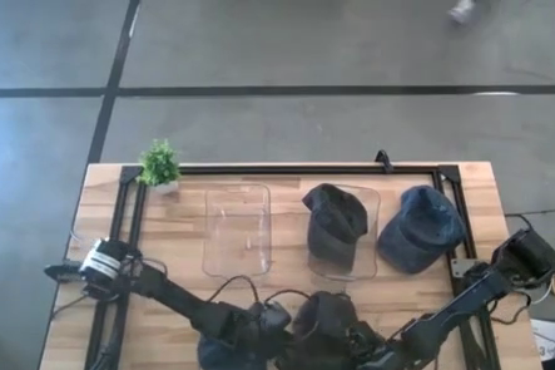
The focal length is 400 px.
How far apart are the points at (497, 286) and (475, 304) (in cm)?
4.8
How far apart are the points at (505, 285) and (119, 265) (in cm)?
65.2
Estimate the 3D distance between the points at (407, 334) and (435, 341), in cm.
5.1
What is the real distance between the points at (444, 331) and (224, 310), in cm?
41.5
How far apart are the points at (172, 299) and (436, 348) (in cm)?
48.9
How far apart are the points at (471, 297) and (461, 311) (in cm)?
3.2
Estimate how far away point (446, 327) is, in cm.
71.5
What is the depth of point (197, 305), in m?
0.758
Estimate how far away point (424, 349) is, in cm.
74.2
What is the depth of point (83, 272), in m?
0.671
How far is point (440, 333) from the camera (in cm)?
72.4
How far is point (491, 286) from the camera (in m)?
0.652
